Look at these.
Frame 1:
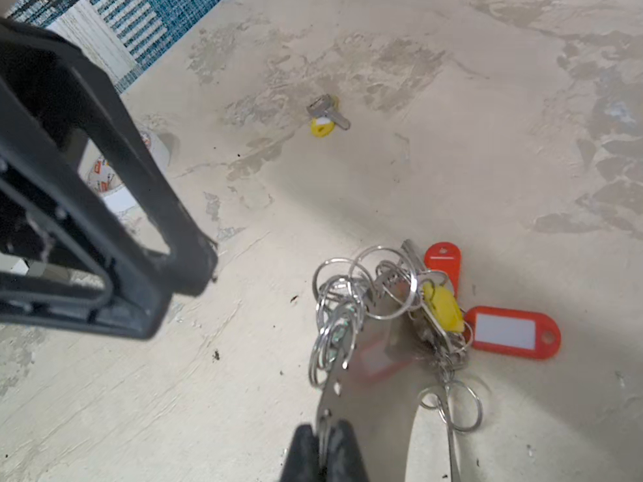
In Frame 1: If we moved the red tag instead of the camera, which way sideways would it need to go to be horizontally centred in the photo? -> left
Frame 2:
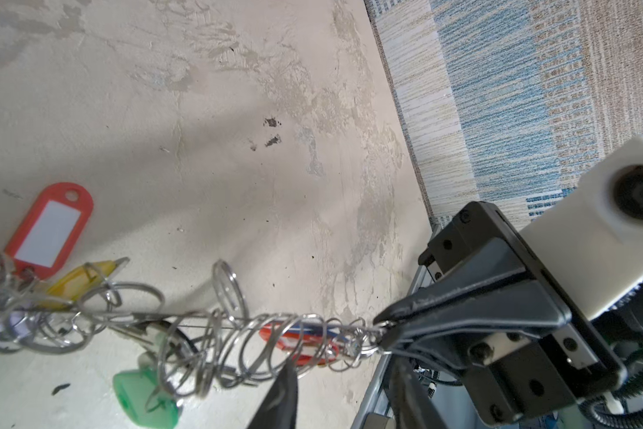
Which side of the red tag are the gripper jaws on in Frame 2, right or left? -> right
